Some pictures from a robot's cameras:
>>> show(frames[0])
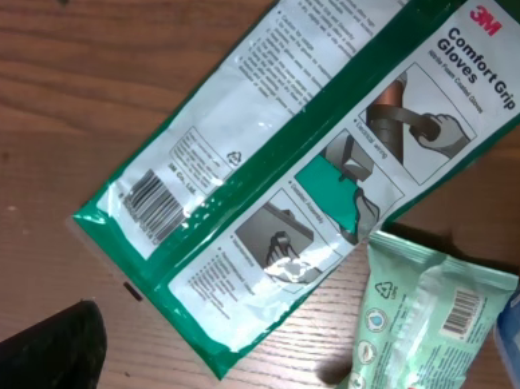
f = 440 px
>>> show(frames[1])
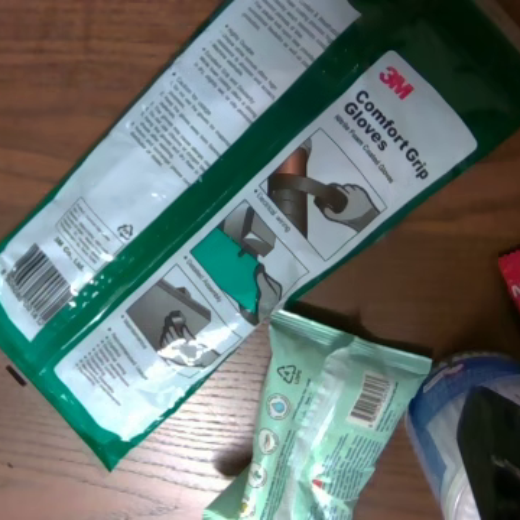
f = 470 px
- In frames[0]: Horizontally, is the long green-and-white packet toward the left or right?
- right
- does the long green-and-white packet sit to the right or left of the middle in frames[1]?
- right
